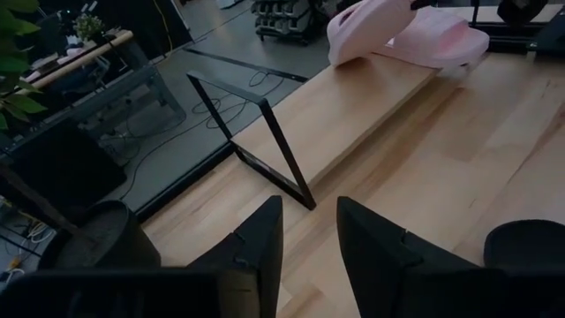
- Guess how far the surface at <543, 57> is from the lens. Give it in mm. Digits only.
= 463
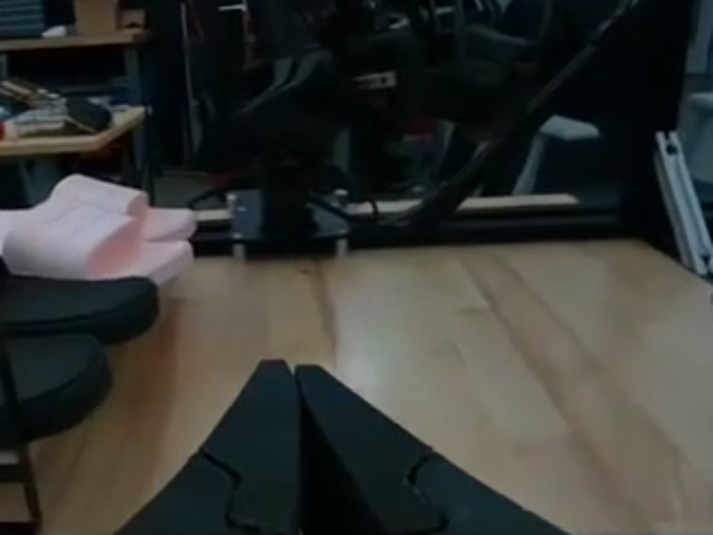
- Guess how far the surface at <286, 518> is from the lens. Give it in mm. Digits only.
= 62
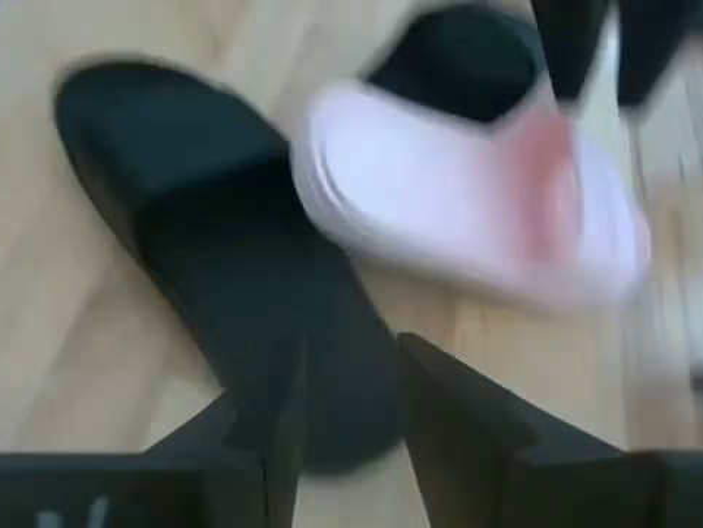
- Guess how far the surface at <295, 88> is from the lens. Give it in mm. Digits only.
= 329
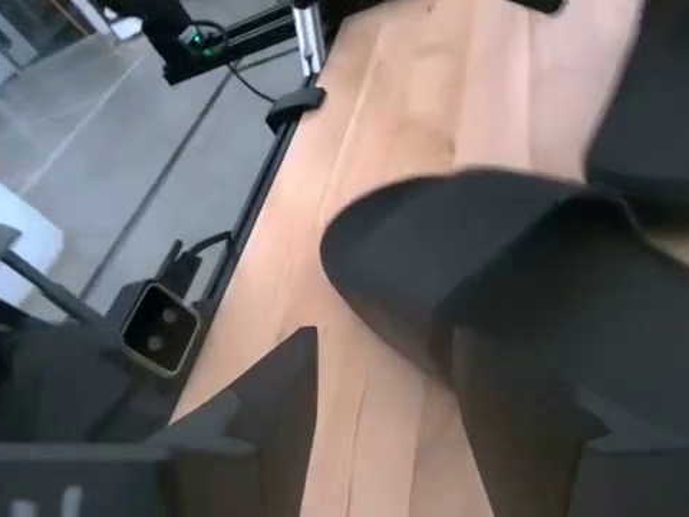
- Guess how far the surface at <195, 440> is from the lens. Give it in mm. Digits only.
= 57
